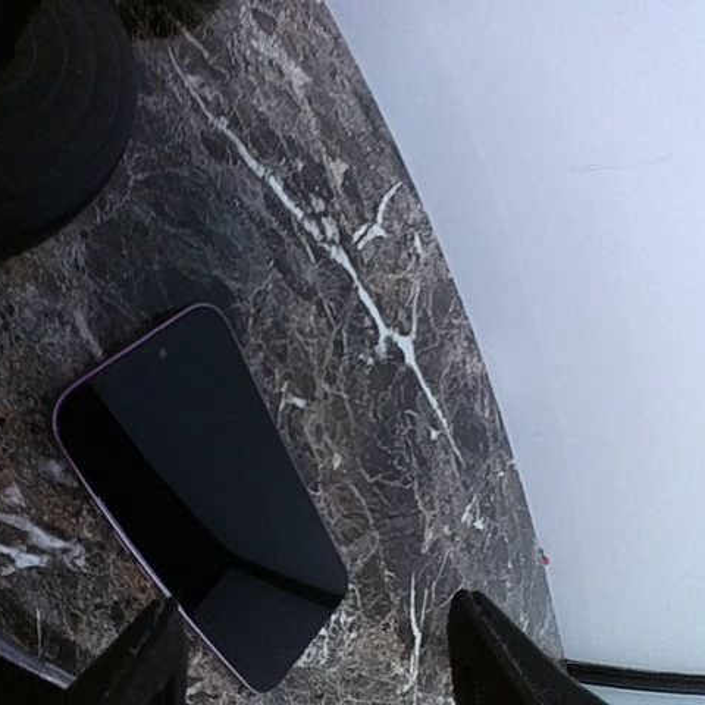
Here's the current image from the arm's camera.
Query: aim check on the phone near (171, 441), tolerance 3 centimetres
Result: no
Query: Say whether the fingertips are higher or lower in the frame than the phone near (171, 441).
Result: lower
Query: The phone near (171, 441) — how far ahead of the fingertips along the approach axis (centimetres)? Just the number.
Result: 7.0
